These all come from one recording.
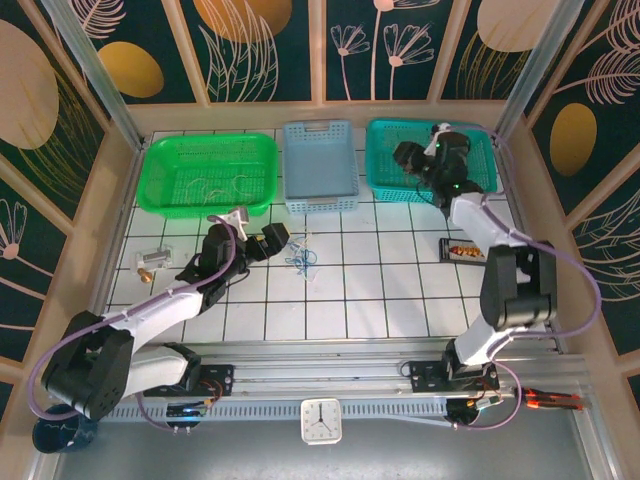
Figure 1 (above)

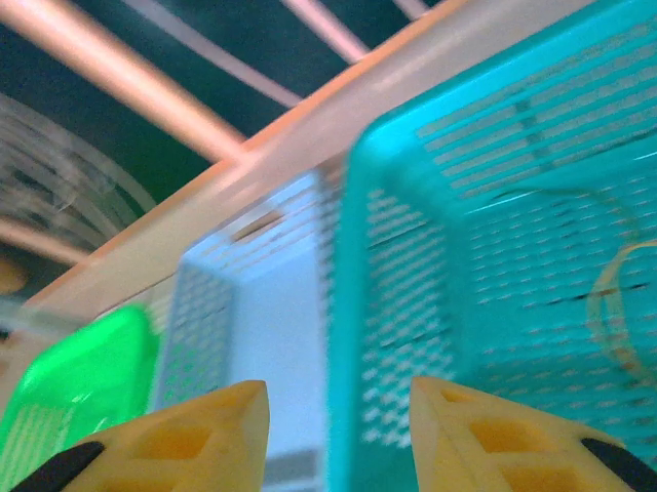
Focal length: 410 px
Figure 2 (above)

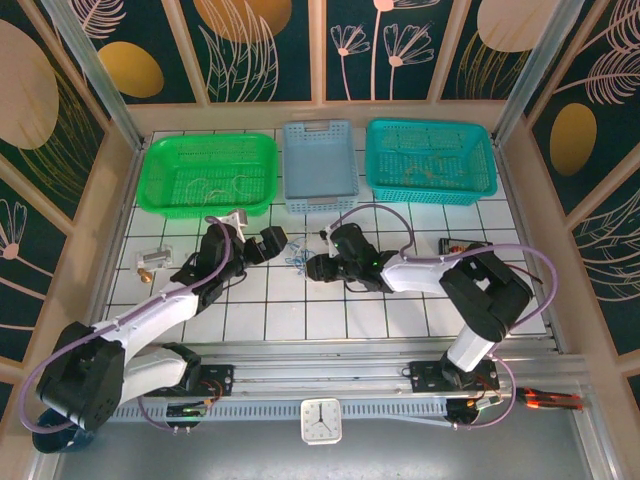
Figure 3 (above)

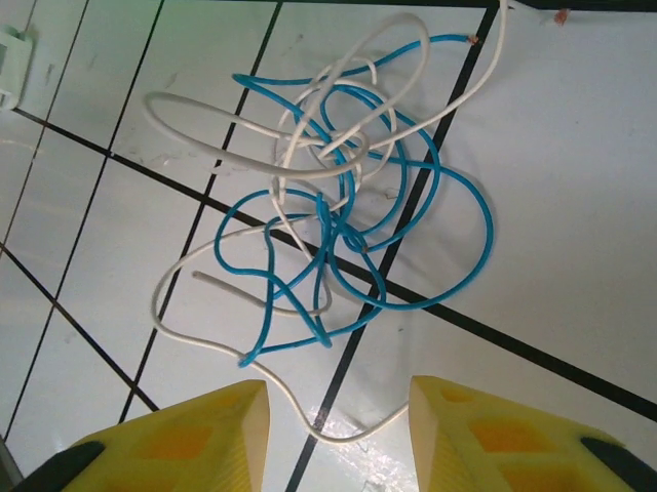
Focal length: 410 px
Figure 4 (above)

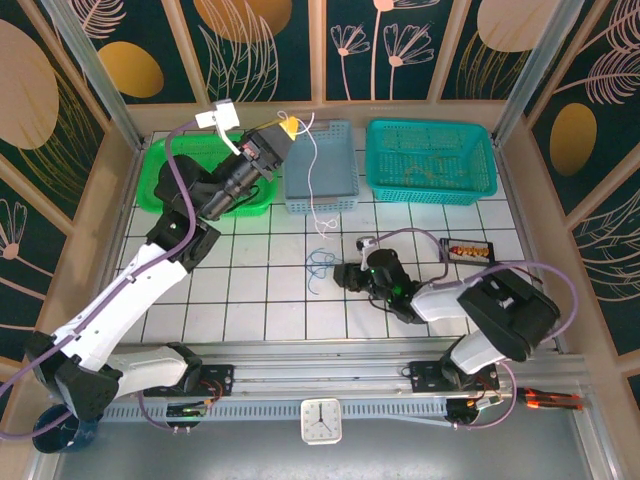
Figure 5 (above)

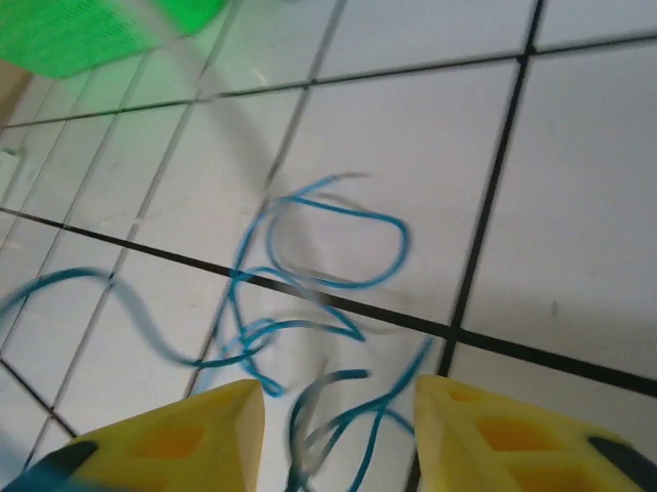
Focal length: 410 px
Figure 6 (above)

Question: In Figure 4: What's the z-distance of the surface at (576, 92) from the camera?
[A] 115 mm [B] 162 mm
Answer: [A]

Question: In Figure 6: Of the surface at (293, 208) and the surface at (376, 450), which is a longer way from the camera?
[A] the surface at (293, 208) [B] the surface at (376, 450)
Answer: [A]

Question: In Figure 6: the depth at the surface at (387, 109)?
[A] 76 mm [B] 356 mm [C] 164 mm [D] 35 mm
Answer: [C]

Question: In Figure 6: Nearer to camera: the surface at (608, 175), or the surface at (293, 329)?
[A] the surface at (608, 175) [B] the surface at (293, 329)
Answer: [A]

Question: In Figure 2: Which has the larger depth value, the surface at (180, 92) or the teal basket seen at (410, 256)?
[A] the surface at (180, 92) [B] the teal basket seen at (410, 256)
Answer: [A]

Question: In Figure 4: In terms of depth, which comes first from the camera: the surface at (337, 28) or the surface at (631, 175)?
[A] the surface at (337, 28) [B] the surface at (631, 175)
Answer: [B]

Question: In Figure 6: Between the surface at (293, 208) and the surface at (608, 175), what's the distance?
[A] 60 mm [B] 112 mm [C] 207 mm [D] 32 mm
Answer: [B]

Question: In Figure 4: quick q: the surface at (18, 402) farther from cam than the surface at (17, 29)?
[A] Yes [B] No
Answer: [B]

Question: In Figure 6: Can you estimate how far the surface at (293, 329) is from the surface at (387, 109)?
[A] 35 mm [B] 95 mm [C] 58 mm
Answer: [B]

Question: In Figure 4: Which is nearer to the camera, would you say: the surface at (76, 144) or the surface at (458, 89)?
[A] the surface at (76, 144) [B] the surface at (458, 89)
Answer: [B]

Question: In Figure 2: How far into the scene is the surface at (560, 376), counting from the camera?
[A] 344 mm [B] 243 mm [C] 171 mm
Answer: [B]

